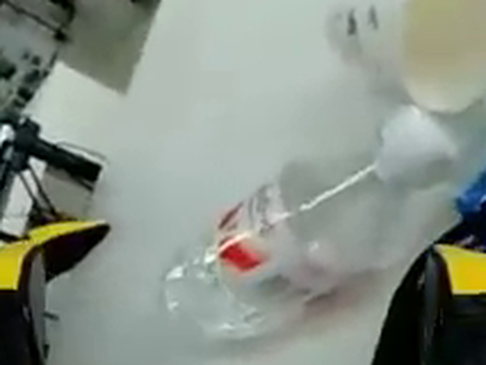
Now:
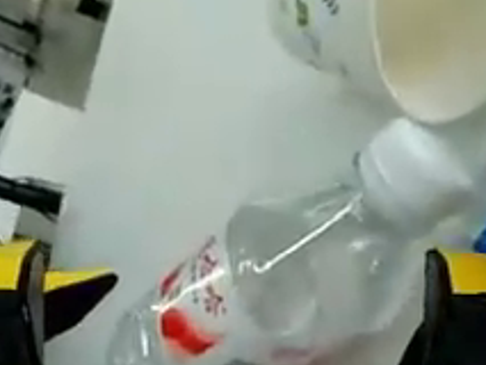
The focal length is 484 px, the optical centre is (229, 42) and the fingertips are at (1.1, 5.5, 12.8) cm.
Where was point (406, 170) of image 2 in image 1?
[413, 145]
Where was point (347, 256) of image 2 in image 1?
[361, 208]
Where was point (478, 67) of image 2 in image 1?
[474, 76]
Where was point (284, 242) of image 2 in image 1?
[316, 192]
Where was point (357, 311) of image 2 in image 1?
[365, 252]
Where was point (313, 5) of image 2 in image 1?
[361, 21]
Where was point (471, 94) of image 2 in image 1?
[467, 95]
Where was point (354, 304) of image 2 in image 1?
[363, 246]
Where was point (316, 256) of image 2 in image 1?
[337, 207]
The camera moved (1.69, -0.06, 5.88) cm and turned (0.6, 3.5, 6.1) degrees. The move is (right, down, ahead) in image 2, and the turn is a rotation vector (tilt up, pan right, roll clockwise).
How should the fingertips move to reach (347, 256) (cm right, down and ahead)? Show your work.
Match in image 1: (361, 208)
Lens distortion: too large to triangulate
Depth ≈ 13.6 cm
Right of the camera ≈ 3.7 cm
Down from the camera ≈ 6.6 cm
Offset = (right, down, depth) − fingertips = (3.7, 6.6, 13.6) − (1.1, 5.5, 12.8) = (2.6, 1.1, 0.8) cm
Is that point where the fingertips would close? maybe
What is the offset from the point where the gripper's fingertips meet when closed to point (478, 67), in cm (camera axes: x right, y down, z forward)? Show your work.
Match in image 1: (474, 76)
Lens distortion: too large to triangulate
Depth ≈ 13.4 cm
Right of the camera ≈ 7.6 cm
Down from the camera ≈ 0.8 cm
Offset = (right, down, depth) − fingertips = (7.6, 0.8, 13.4) − (1.1, 5.5, 12.8) = (6.5, -4.7, 0.6) cm
Is that point where the fingertips would close? no
